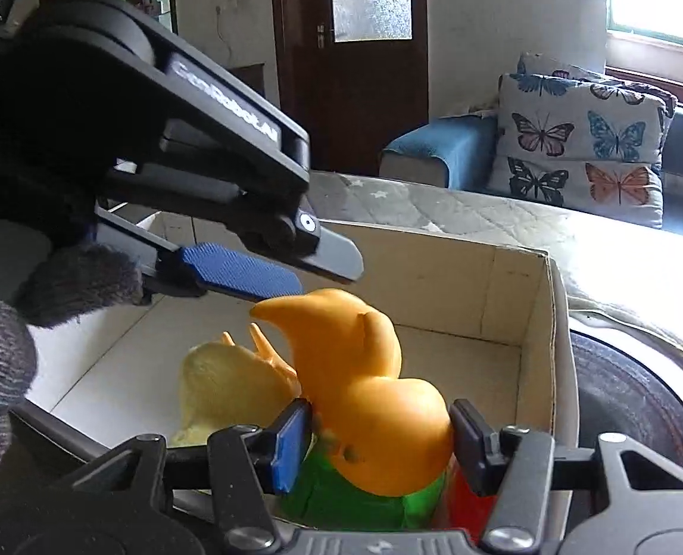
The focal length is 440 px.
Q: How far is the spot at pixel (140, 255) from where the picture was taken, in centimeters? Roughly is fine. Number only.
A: 15
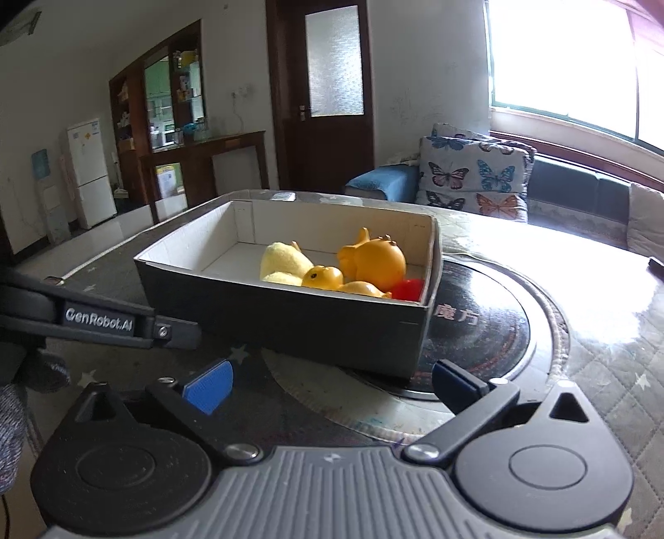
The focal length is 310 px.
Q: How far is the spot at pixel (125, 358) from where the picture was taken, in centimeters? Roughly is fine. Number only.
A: 25
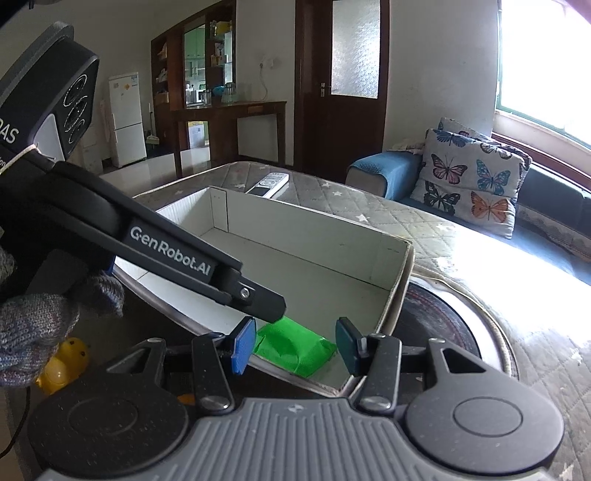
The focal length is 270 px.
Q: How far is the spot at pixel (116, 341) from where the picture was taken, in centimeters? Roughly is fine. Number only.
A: 22
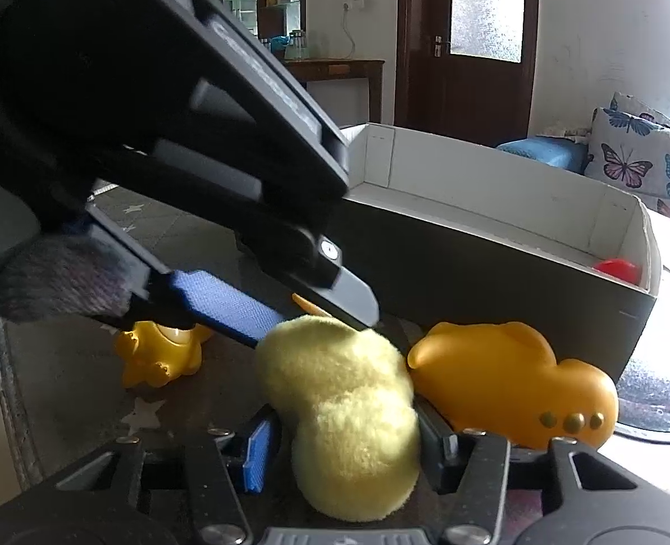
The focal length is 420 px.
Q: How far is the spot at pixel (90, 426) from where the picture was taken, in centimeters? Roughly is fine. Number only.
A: 18
